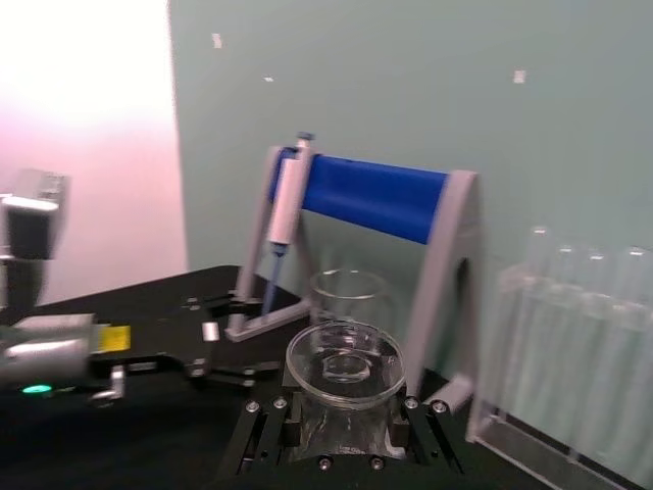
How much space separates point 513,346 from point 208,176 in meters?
0.735

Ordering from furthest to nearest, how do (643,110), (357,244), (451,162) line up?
1. (357,244)
2. (451,162)
3. (643,110)

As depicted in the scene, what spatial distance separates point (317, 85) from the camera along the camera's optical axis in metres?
0.598

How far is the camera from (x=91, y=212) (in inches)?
36.79

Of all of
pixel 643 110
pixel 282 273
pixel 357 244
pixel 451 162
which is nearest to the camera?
pixel 643 110

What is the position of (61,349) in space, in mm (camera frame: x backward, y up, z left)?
(-295, -77, 194)

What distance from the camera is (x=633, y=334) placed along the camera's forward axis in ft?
1.155

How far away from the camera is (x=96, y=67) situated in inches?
33.82

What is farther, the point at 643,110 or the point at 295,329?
the point at 295,329

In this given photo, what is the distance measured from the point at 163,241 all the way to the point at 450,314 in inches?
32.06

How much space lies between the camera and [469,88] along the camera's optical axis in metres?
0.424

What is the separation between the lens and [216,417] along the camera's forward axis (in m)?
0.428

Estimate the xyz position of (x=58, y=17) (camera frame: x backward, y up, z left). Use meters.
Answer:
(-0.801, 0.457, 0.534)

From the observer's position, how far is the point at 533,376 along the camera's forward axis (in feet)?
1.394

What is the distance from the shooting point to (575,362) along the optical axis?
0.390 m

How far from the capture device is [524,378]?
43.3 cm

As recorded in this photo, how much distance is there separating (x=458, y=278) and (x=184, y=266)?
0.879 meters

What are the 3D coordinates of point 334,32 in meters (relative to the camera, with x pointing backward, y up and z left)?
(-0.554, 0.296, -0.014)

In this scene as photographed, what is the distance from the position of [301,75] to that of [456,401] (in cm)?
50.7

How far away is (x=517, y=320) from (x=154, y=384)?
0.409 metres

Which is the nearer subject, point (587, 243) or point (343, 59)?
point (587, 243)

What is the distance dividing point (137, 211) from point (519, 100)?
0.895 metres

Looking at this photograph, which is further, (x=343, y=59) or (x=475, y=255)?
(x=343, y=59)
